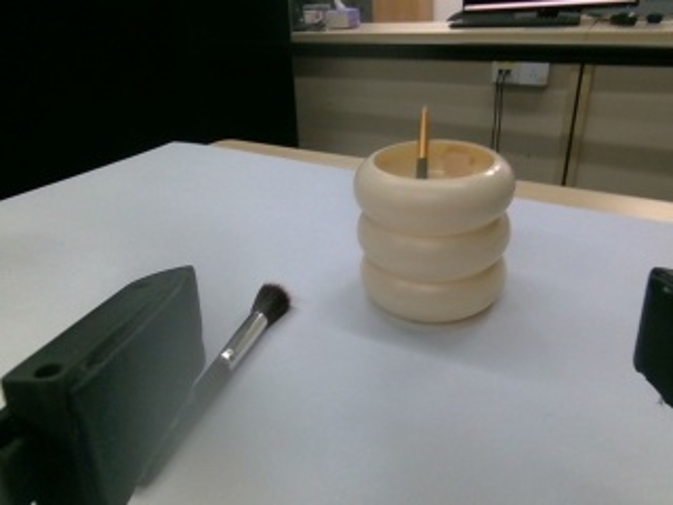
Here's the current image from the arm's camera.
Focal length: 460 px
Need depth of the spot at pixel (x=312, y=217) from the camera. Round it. ~46 cm.
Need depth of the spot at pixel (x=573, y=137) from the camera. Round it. ~141 cm.
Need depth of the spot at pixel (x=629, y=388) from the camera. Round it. ~23 cm.
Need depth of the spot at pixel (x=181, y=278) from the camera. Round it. ~8 cm.
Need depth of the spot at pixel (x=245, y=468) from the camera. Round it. ~22 cm.
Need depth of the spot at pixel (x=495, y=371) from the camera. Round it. ~26 cm.
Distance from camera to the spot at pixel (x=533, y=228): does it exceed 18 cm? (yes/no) Yes.
